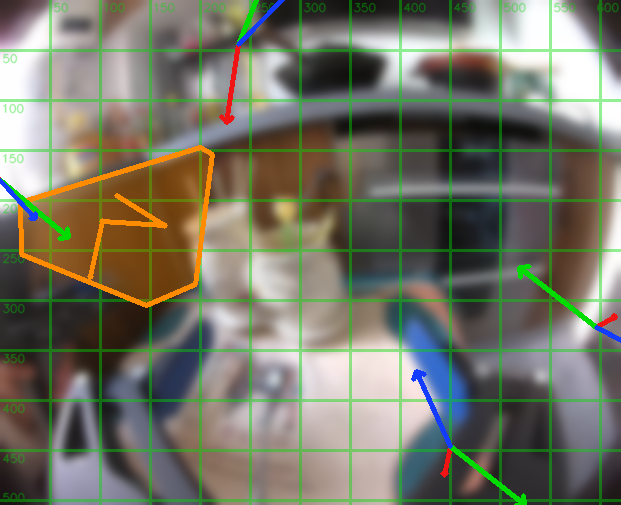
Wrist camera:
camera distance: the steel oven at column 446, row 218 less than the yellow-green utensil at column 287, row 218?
no
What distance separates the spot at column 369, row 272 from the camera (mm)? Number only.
538
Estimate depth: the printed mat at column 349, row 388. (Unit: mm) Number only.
198
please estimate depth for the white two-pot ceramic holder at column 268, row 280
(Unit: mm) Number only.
225
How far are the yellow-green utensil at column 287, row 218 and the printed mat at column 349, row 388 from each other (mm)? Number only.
187
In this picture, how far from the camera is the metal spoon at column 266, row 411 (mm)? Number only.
189
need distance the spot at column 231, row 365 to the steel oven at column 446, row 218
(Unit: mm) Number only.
476
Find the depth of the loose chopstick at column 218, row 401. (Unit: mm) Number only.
203
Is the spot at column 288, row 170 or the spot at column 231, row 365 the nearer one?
spot at column 231, row 365
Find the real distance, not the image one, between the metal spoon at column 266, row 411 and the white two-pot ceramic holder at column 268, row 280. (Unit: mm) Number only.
130
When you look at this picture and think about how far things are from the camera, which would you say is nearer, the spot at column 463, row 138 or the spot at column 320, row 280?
spot at column 320, row 280
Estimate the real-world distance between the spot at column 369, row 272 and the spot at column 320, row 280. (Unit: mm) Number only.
341
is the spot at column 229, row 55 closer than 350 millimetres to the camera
no
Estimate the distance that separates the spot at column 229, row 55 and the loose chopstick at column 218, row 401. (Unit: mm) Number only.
1165
